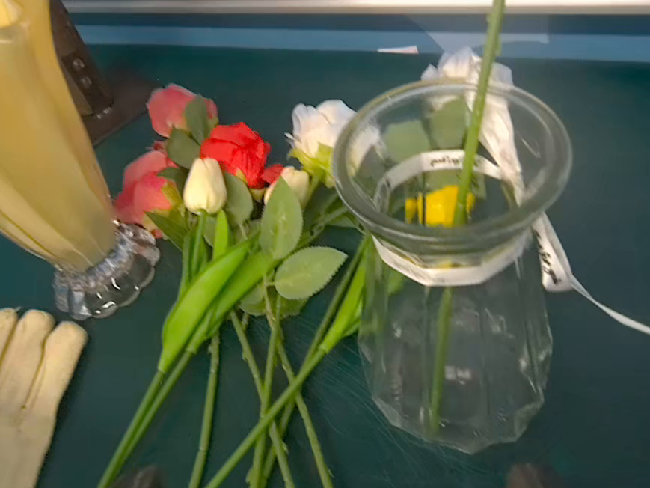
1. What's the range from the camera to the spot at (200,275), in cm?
37.3 centimetres.
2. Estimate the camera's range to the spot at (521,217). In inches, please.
7.1 inches.
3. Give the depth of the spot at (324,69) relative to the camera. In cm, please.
61.6 centimetres.
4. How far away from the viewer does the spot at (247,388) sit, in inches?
14.3 inches.
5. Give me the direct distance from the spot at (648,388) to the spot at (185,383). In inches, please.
12.1 inches.
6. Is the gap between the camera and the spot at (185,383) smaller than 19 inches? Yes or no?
Yes.
